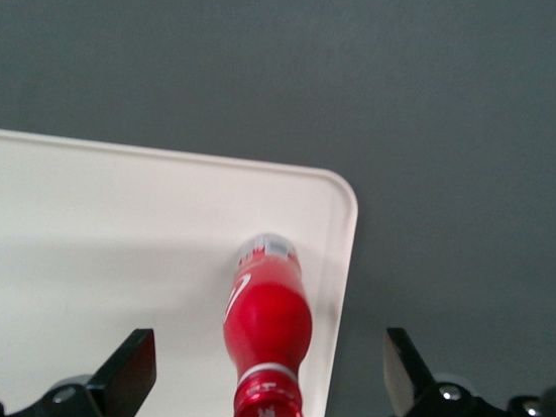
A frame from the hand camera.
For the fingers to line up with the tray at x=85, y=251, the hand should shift 0.15m left.
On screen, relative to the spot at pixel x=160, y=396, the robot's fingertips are higher.
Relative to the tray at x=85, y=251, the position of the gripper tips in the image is lower.
